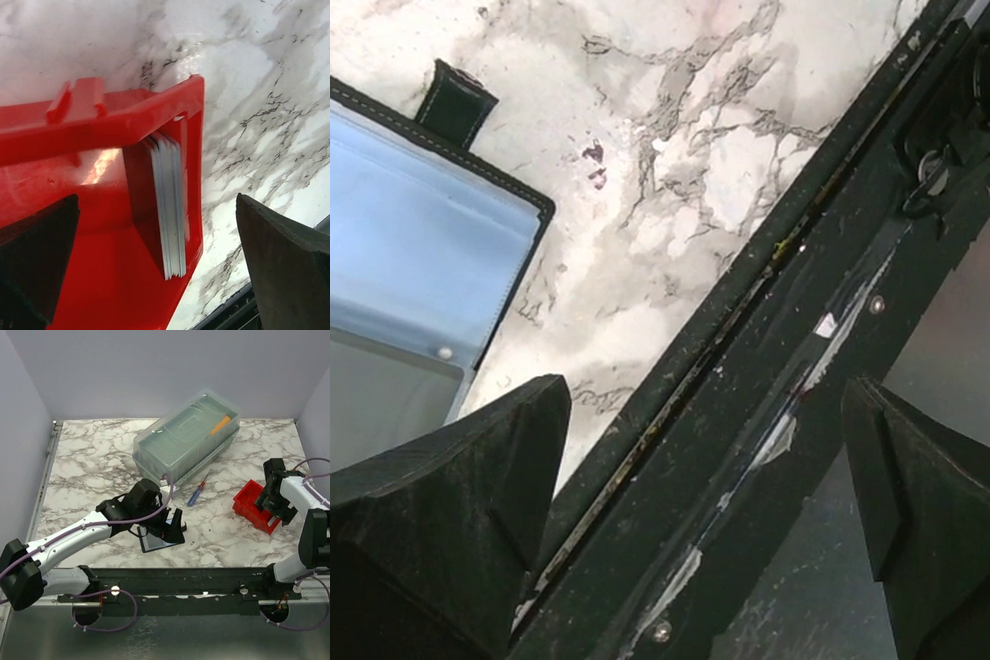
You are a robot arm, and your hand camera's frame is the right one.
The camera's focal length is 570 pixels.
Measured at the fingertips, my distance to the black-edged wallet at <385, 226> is 6 inches.
